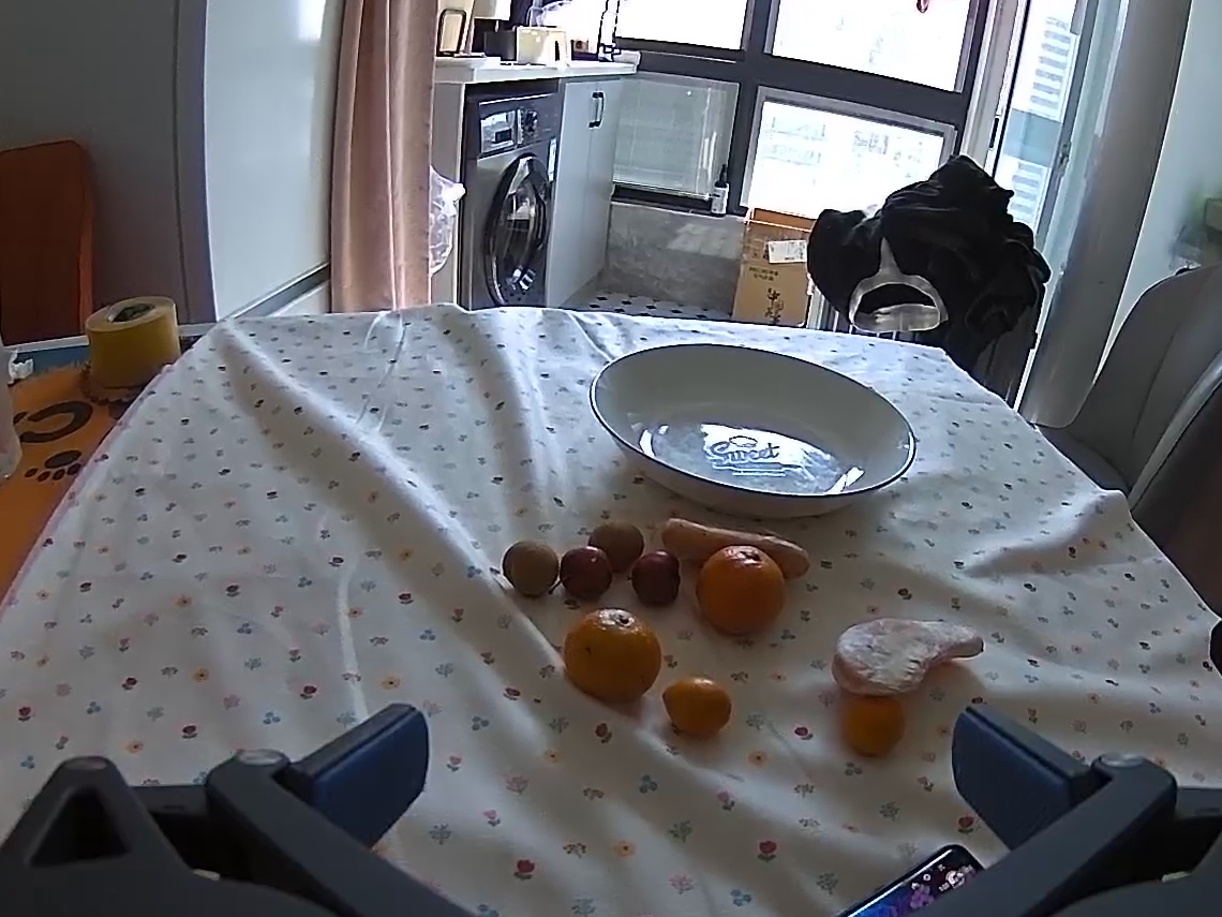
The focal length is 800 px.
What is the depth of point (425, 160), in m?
1.34
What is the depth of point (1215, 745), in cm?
34.4
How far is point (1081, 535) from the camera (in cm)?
49.2
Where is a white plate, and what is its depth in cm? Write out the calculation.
Position in the image: (747, 432)
Edges: (592, 400), (910, 464)
Size in pixels = sqrt((910 - 592)^2 + (464 - 400)^2) = 324 px
Physical size: about 20.1 cm
Distance = focal length * physical size / size in pixels = 800 * 20.1 / 324 = 49.6 cm
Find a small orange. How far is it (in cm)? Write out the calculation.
Position in the image: (742, 587)
Edges: (696, 590), (785, 590)
Size in pixels = 785 - 696 = 89 px
Physical size: about 4.2 cm
Distance = focal length * physical size / size in pixels = 800 * 4.2 / 89 = 37.8 cm
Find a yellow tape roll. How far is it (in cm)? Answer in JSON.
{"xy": [134, 336], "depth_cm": 49.8}
